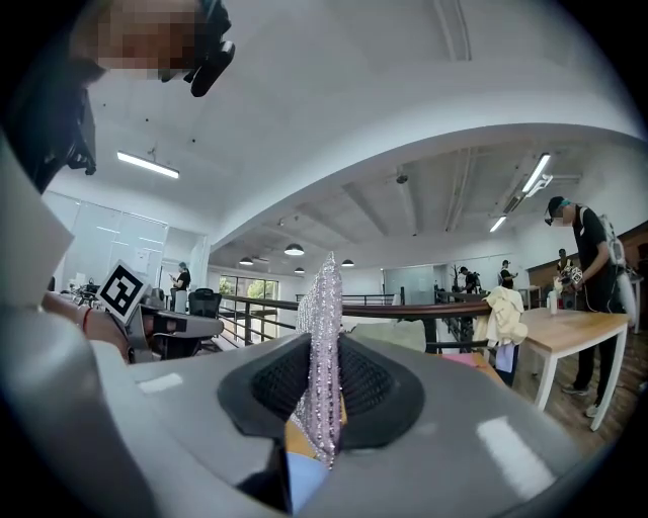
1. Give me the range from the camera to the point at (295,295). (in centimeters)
Roughly 692.0 cm.
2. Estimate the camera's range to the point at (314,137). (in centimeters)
The depth is 159.2 cm.
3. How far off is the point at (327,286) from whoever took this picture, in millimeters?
That's 126 mm.
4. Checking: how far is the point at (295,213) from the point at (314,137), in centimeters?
They're about 259.4 cm apart.
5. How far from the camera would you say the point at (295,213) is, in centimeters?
The depth is 408.2 cm.
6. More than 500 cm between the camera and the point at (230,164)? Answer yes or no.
No
